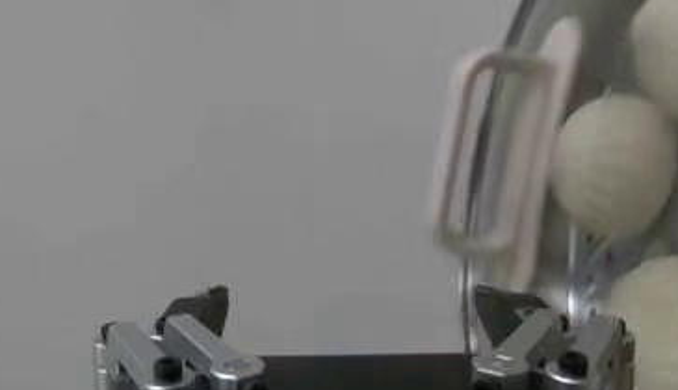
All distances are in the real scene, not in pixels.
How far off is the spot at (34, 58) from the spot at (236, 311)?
Approximately 29 centimetres
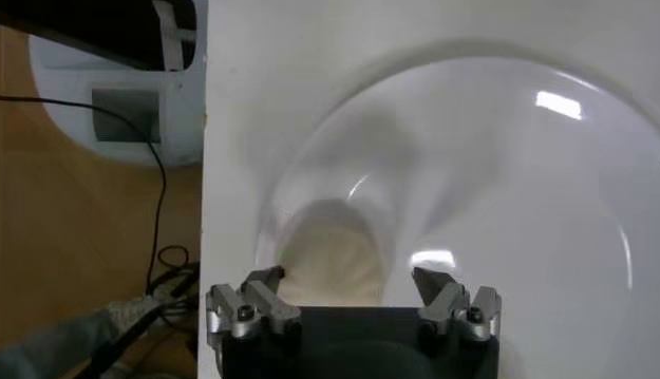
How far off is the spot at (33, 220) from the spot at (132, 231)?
Approximately 32 centimetres
